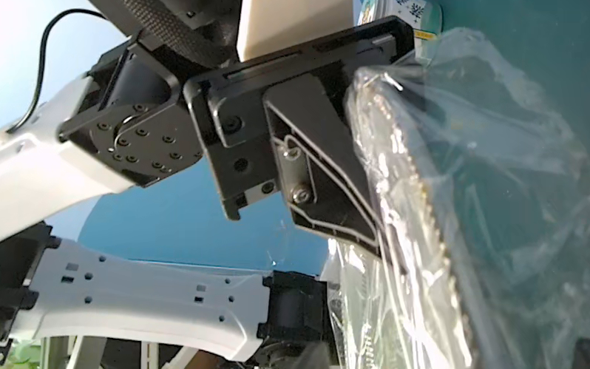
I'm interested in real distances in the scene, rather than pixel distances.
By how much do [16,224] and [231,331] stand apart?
207mm

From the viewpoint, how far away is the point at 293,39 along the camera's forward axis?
20.7 centimetres

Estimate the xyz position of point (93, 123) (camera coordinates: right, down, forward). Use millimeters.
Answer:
(-104, -34, 313)

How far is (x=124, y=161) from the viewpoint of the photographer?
1.091 feet

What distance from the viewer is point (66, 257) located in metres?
0.51

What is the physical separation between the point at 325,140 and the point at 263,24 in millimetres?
52

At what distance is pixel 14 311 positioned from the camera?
0.48 metres

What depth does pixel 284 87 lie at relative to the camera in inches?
7.70

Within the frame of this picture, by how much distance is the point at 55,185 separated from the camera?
1.221 feet

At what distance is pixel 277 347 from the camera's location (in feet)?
1.82

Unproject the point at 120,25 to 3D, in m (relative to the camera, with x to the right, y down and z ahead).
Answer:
(-0.084, -0.077, 0.278)

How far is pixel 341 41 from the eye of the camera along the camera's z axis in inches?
7.97

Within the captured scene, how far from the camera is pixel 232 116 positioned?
8.14 inches

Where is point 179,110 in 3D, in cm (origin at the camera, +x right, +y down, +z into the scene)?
(-5.8, -3.9, 29.2)

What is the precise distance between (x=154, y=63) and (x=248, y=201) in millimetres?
97
